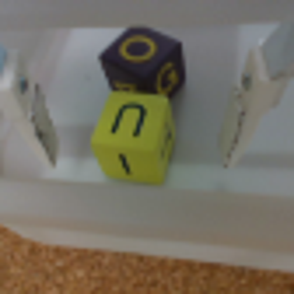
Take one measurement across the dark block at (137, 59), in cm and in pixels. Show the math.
Actual size ≈ 4.6 cm
Edge pixels: (103, 55), (183, 65)
Apparent size = √((183 - 103)² + (65 - 55)²) = 81 px
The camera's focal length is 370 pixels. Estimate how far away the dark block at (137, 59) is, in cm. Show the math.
Distance from the camera = focal length · actual size / apparent size = 370 · 4.6 / 81 = 21.0 cm
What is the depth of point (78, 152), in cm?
20.8
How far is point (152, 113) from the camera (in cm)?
17.6
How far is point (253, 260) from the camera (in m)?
0.152
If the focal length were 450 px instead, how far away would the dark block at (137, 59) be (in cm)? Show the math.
Distance from the camera = focal length · actual size / apparent size = 450 · 4.6 / 81 = 25.6 cm
